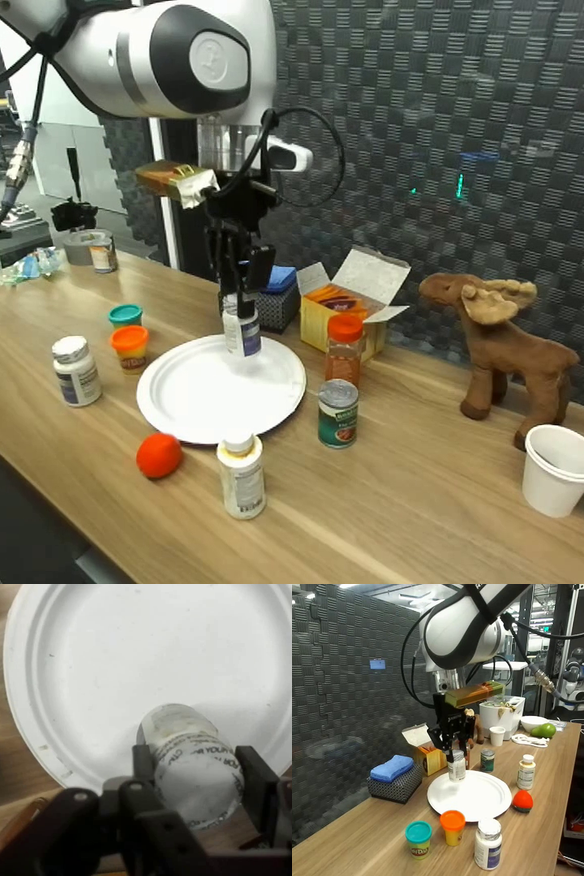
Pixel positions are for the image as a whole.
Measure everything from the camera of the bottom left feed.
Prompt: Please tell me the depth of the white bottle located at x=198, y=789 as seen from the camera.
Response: Around 0.155 m

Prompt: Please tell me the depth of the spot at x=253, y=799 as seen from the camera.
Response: Around 0.148 m

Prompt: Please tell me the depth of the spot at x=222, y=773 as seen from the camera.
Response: Around 0.154 m

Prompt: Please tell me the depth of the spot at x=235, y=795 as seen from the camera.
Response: Around 0.157 m

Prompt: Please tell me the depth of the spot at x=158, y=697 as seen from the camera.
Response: Around 0.271 m

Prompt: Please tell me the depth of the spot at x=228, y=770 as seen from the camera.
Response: Around 0.154 m

